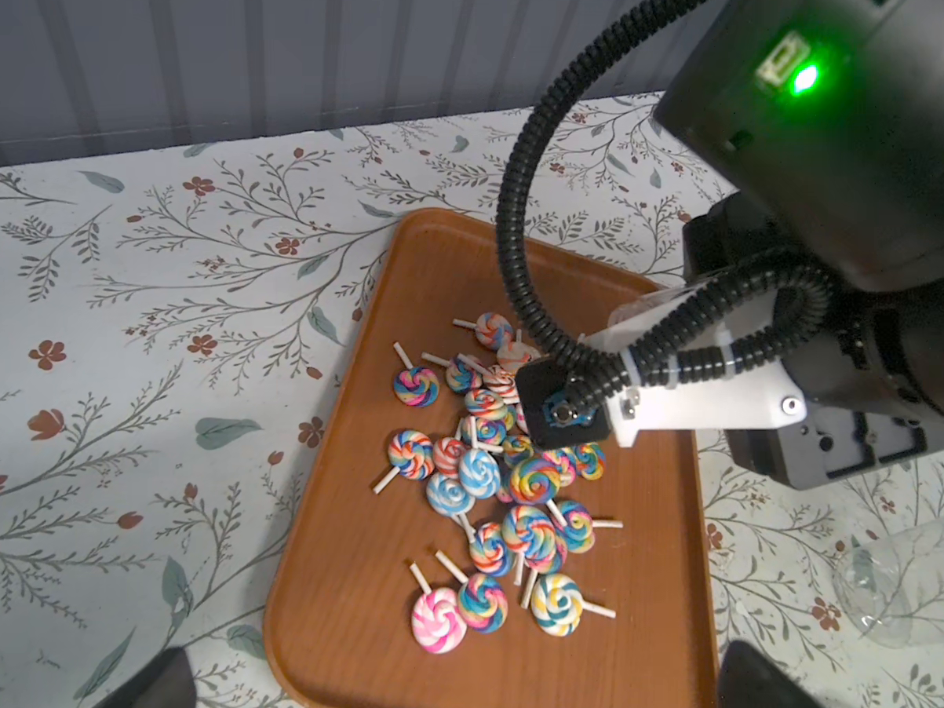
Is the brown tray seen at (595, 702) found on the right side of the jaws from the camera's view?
Yes.
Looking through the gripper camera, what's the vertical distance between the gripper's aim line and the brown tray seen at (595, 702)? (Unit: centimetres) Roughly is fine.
down by 16
